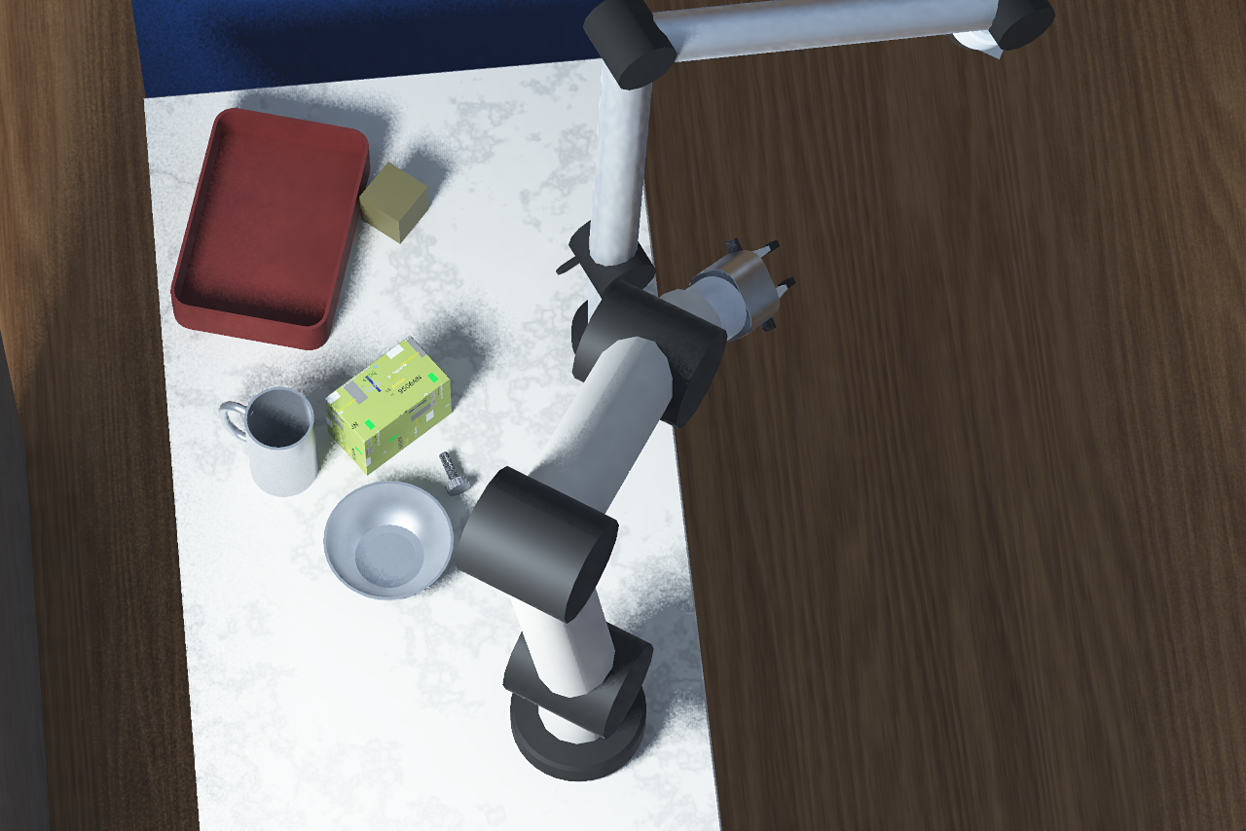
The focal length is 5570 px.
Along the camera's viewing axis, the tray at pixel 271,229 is 5.78 metres out.
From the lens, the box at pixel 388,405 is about 5.60 metres away.
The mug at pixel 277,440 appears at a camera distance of 5.67 metres.
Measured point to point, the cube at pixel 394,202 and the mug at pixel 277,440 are 0.28 metres apart.
